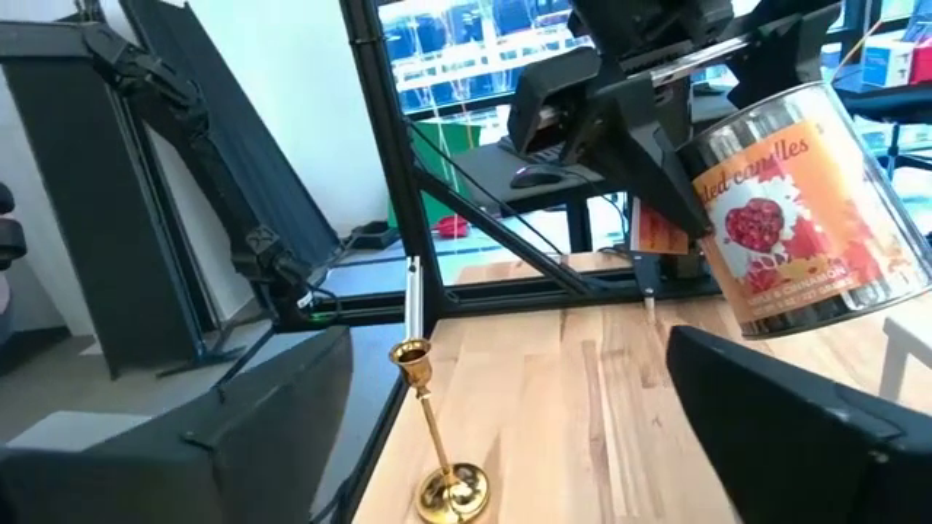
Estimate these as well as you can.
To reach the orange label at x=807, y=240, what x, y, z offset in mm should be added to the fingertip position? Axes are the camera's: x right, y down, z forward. (118, -27, 72)
